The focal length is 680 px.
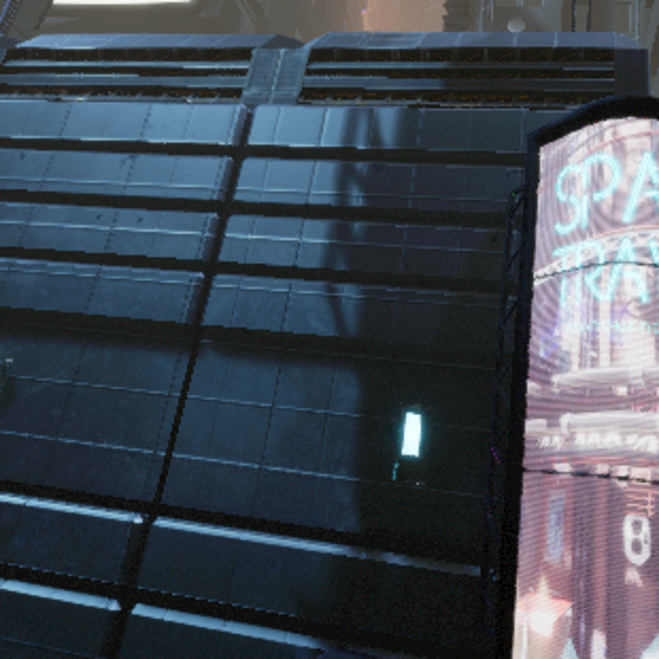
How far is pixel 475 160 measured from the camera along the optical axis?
9.34 m

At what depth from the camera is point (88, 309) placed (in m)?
10.3

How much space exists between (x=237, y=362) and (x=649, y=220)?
5933 mm

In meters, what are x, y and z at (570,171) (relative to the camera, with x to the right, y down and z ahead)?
(3.31, -2.16, 8.79)

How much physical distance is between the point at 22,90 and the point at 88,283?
15.7 ft

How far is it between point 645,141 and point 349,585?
6956 mm

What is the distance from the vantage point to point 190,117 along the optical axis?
10.7 m

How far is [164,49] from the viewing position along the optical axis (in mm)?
11830

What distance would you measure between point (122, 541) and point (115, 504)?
73cm

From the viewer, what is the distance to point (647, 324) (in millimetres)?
8484

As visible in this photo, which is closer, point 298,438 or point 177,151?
point 298,438

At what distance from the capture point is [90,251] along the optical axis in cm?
1058

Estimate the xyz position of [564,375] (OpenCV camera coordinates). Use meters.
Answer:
(2.94, 0.54, 8.45)

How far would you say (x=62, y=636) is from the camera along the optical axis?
30.4 feet

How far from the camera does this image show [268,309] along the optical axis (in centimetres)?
954

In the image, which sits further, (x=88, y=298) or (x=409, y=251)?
(x=88, y=298)

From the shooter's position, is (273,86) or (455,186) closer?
(455,186)

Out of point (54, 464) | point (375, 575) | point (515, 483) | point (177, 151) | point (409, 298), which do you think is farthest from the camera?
point (177, 151)

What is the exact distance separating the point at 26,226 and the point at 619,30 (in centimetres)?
2123

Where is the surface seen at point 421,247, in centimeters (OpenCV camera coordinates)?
(127, -114, 913)

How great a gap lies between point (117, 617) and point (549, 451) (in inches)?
216

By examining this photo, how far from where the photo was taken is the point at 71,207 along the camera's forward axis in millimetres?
10948

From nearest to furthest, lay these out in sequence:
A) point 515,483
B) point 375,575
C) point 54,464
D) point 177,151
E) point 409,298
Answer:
point 515,483, point 375,575, point 409,298, point 54,464, point 177,151
